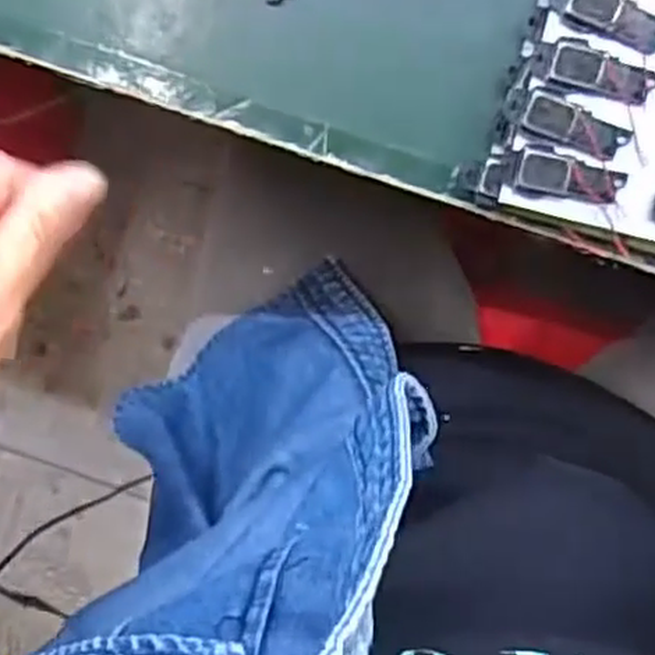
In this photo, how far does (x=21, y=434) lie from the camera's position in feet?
3.632

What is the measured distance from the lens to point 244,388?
1.505 feet

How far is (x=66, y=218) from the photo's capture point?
0.883 feet

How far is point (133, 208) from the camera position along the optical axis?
1033 mm

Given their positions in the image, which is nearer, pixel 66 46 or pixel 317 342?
pixel 66 46

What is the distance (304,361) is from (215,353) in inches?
3.58

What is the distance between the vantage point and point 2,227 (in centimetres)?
26.3

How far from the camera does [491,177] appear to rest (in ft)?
0.953

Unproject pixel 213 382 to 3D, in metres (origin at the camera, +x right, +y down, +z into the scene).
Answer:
(-0.064, 0.031, 0.485)

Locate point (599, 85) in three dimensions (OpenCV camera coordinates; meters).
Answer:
(0.088, -0.078, 0.272)

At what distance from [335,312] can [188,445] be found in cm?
10.6

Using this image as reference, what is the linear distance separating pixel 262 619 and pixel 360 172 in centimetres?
16.5

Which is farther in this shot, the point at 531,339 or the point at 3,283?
the point at 531,339

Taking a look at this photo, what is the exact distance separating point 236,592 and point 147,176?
0.863 m

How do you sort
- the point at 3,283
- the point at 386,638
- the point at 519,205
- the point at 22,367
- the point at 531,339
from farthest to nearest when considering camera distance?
the point at 22,367 → the point at 531,339 → the point at 519,205 → the point at 3,283 → the point at 386,638

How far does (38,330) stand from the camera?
1.087 meters

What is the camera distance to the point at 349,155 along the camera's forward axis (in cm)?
30.6

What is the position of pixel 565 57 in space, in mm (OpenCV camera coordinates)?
(77, -87, 271)

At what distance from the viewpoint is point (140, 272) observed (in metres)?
1.051

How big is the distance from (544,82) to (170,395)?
29.9 centimetres

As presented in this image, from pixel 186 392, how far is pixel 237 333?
0.155 feet

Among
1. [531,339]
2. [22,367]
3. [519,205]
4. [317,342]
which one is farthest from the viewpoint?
[22,367]

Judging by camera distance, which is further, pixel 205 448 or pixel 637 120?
pixel 205 448
